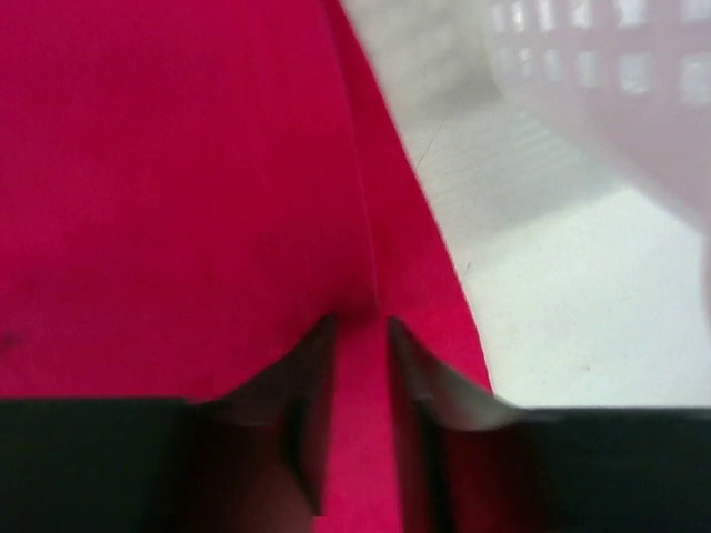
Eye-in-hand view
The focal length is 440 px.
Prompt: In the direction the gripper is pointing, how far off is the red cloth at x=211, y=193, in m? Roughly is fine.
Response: 0.02 m

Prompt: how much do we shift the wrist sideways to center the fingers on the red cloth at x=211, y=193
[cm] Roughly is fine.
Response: left by 4 cm

